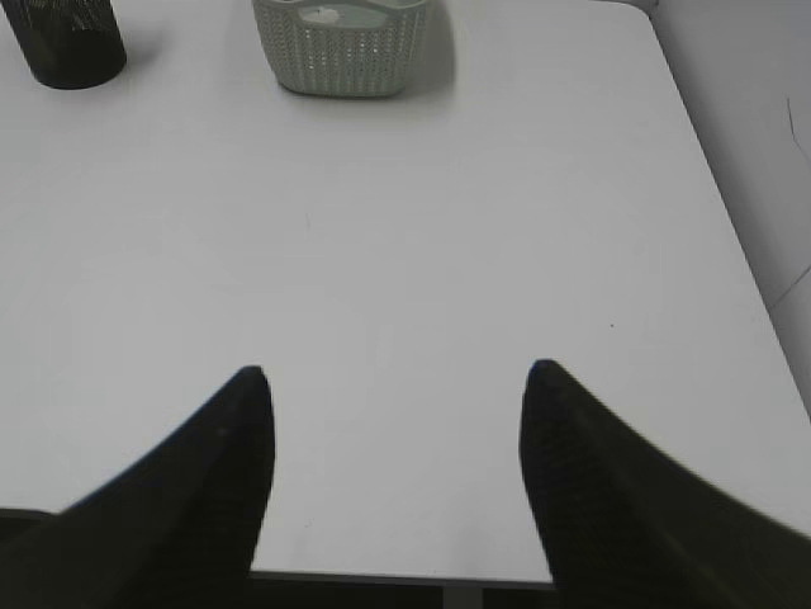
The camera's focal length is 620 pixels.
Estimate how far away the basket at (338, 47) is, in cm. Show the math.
True span ≈ 12.8 cm
Edge pixels: (264, 48), (422, 48)
Span in pixels = 422 − 264 = 158 px
Depth = focal length × true span ÷ span in pixels = 620 × 12.8 ÷ 158 = 50.2 cm
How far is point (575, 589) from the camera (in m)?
0.094
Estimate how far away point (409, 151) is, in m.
0.503
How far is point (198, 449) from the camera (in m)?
0.087
